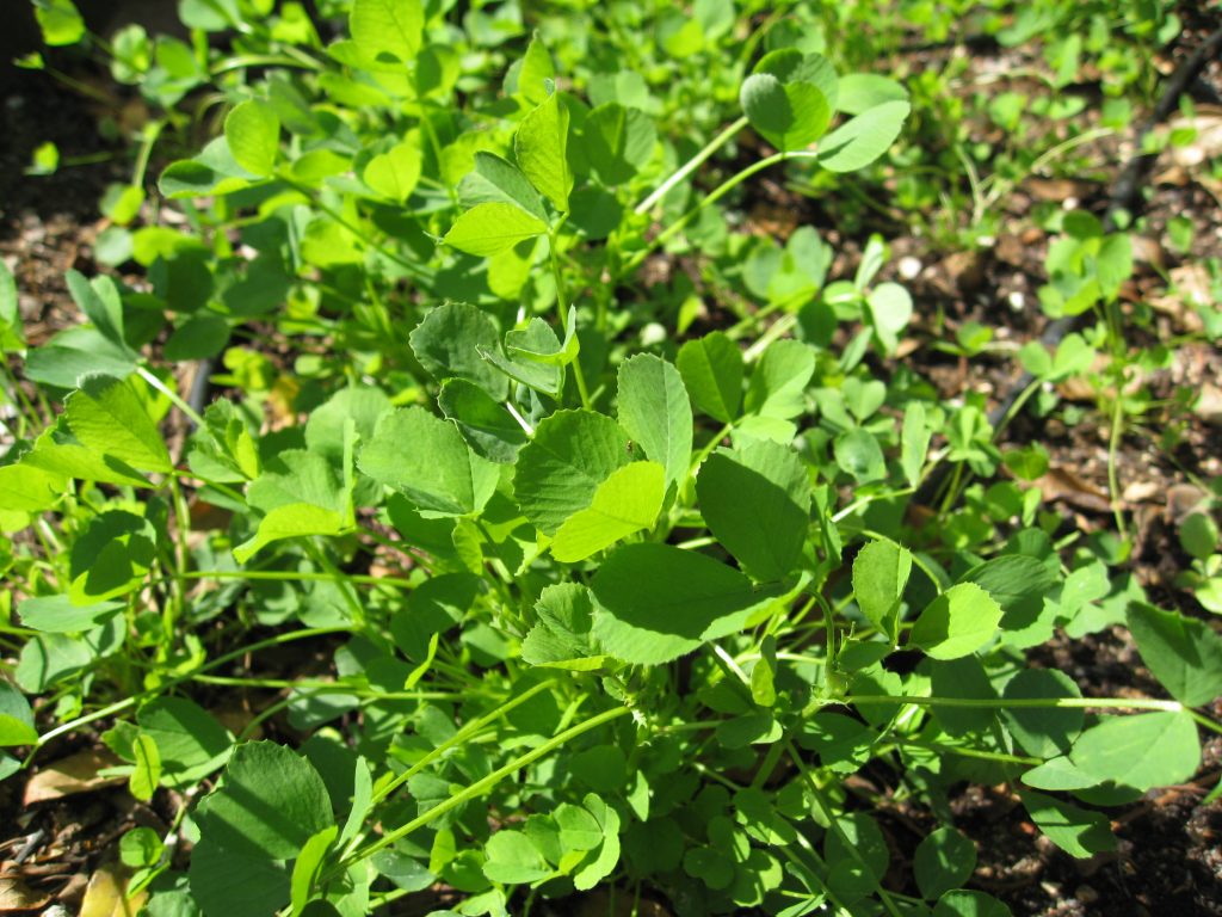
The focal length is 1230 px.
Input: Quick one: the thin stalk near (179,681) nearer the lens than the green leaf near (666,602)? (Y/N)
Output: N
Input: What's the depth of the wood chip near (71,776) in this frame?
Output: about 20.4 centimetres
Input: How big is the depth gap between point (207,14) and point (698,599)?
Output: about 12.9 centimetres
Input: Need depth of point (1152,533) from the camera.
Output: about 24.2 centimetres
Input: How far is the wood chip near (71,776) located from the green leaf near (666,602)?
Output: about 12.0 centimetres
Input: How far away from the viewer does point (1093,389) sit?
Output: about 26.4 centimetres
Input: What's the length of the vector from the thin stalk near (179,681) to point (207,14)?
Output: about 15.7 centimetres
